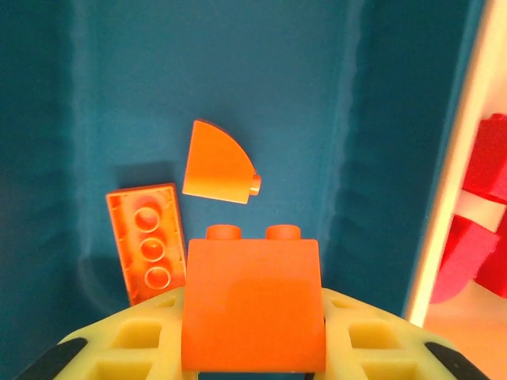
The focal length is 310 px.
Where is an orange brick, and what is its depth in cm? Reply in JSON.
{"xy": [254, 309], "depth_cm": 6.8}
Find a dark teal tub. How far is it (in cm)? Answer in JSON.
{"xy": [337, 93], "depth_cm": 16.1}
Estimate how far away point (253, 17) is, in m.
0.149
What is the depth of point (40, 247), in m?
0.135
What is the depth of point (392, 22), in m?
0.137
